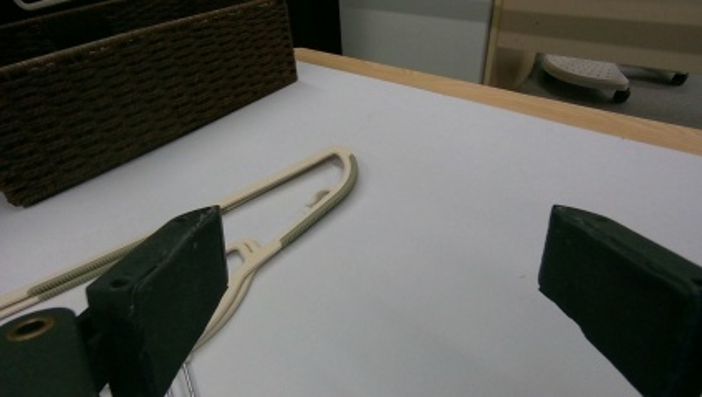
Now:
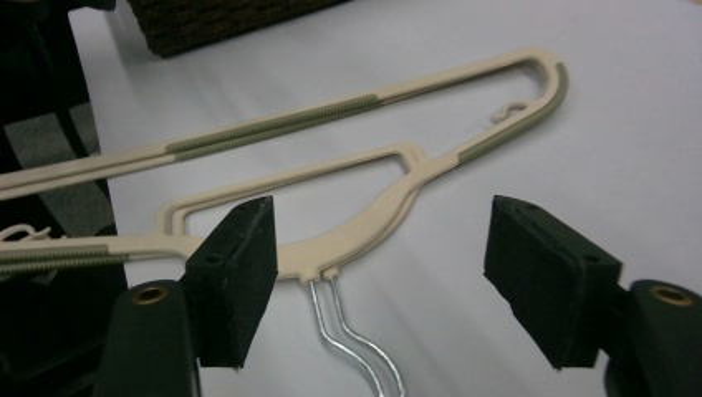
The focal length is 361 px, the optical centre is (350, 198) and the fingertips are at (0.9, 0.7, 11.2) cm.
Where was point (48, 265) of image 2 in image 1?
out of view
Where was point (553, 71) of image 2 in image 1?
[347, 161]
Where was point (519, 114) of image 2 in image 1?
[324, 198]
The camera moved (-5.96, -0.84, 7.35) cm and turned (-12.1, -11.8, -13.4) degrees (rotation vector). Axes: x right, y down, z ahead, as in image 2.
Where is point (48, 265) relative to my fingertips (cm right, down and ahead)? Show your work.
In image 1: out of view, so can't triangulate
Estimated depth ≈ 18.7 cm
Right of the camera ≈ -15.8 cm
Down from the camera ≈ 3.5 cm
Offset = (right, down, depth) - fingertips = (-15.8, 3.5, 18.7) - (0.9, 0.7, 11.2) = (-16.7, 2.8, 7.5) cm
Between the fingers? no
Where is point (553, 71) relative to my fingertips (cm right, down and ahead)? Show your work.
In image 1: (347, 161)
Lens distortion: small
Without the rotation = (347, 161) rotated by (12.1, 11.8, 13.4) degrees = (442, 89)
Disparity in x = 442 - 553 = -111 px
Pixels from centre = 442 - 350 = 92 px
Depth = (focal length · move right - pixels from centre · move ahead) / disparity = (361 · (-5.96) - 92 · 7.35) / (-111) = (-2151.56 - 676.2) / (-111) = -2827.76 / (-111) = 25.5 cm
Right of the camera ≈ 14.5 cm
Down from the camera ≈ -9.0 cm
Offset = (right, down, depth) - fingertips = (14.5, -9.0, 25.5) - (0.9, 0.7, 11.2) = (13.6, -9.7, 14.3) cm
Between the fingers? no
